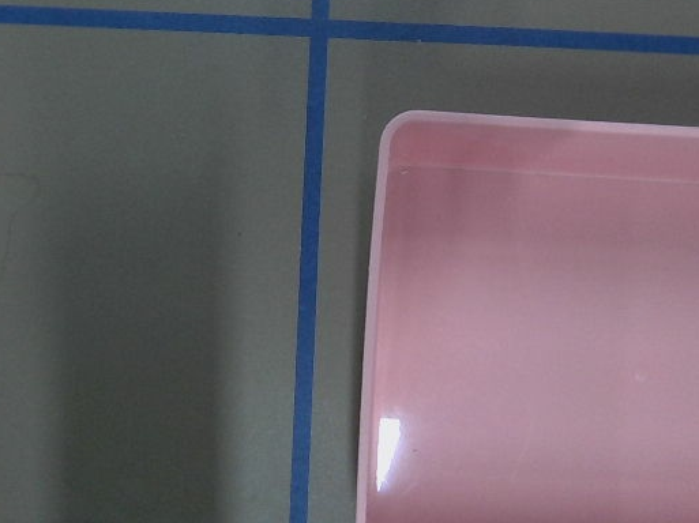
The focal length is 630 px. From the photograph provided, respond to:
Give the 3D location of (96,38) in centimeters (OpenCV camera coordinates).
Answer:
(-14.3, -12.6, 34.8)

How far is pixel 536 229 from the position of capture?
35.9 cm

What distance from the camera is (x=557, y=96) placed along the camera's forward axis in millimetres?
359

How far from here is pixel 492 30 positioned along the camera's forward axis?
14.01 inches

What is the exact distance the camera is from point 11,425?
1.172ft

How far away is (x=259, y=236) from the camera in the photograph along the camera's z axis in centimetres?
35.7

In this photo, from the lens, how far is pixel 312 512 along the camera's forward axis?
0.36 metres

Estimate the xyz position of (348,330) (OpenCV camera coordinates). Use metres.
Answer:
(-0.001, 0.039, 0.361)

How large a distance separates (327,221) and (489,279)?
3.85 inches

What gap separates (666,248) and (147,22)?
0.32 metres

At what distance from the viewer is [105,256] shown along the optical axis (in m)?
0.35

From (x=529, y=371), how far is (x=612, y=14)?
0.21 meters

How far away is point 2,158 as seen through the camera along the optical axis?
1.147 feet

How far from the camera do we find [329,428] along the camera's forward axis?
363mm

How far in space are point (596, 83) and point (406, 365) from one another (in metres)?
0.19

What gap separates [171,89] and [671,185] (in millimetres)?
289

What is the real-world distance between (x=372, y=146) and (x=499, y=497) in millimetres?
213

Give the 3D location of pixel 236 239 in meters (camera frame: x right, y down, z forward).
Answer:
(-0.064, -0.013, 0.357)
